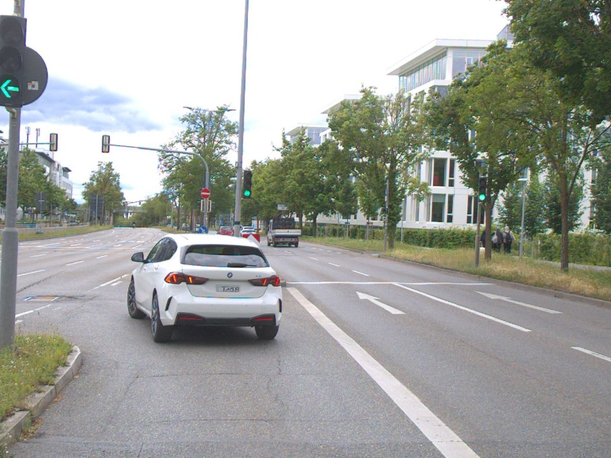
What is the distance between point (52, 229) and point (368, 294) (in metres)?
63.5

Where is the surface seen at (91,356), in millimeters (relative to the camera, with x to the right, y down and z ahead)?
(-2696, 1534, 9193)

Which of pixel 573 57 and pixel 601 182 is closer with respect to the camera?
pixel 573 57

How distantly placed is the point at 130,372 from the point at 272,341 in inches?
95.3

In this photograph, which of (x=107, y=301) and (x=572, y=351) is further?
(x=107, y=301)

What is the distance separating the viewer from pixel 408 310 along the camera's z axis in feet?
49.3

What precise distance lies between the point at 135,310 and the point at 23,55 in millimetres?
7542

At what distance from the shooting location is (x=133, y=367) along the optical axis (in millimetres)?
8780

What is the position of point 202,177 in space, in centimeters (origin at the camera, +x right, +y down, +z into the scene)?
(-692, -328, 4929)

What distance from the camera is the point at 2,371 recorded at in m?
6.70

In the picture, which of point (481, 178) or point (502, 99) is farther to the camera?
point (481, 178)

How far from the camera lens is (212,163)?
49741 millimetres

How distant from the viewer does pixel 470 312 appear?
14.8m

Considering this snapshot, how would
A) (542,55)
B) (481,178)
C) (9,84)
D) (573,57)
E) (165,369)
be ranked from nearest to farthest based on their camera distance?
(9,84)
(165,369)
(573,57)
(542,55)
(481,178)

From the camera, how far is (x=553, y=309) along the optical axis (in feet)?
50.8

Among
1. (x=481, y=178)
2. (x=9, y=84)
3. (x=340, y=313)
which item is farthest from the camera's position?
(x=481, y=178)

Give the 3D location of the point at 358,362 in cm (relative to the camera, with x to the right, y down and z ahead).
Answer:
(64, 155, 906)

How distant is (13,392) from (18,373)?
652 mm

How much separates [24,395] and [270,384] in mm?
2688

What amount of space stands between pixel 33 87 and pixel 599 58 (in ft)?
46.5

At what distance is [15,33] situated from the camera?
282 inches

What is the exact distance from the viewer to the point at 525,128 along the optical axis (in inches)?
1017

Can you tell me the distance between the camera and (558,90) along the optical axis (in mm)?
20119
